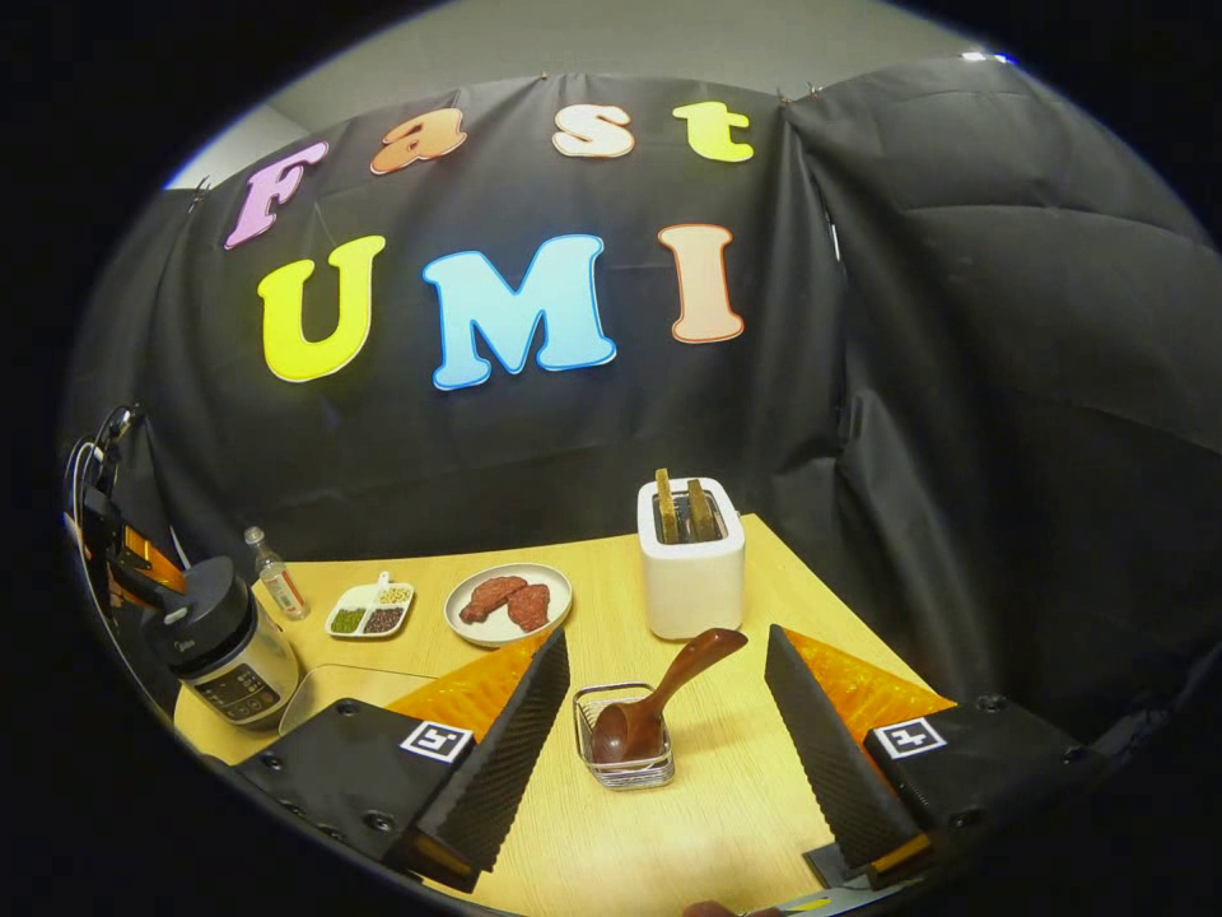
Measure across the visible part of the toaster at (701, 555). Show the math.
True size ≈ 11.3 cm
Edges: (643, 562), (745, 550)
Apparent size = √((745 - 643)² + (562 - 550)²) = 103 px
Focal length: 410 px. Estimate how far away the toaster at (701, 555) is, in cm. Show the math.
Depth = focal length · true size / apparent size = 410 · 11.3 / 103 = 45.0 cm
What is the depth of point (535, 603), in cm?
54.9
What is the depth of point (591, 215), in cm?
67.2
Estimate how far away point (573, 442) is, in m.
0.794
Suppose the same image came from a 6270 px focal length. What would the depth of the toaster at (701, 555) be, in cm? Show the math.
Depth = focal length · true size / apparent size = 6270 · 11.3 / 103 = 687.9 cm
